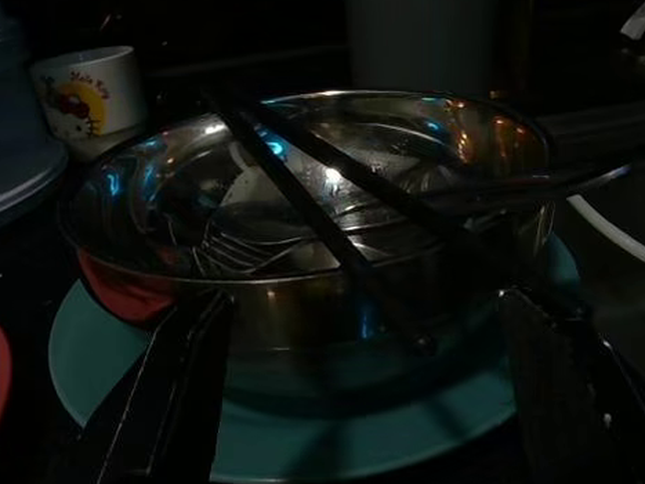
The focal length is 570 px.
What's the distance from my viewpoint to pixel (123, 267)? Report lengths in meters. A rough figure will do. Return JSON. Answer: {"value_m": 0.15}
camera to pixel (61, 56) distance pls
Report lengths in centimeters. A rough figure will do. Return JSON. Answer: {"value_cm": 50}
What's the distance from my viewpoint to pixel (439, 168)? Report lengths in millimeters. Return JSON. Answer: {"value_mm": 225}
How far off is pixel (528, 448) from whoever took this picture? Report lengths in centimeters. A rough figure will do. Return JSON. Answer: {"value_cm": 9}
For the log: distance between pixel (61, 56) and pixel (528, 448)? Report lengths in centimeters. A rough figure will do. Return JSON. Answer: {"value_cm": 53}
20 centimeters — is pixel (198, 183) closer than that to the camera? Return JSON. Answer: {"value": false}
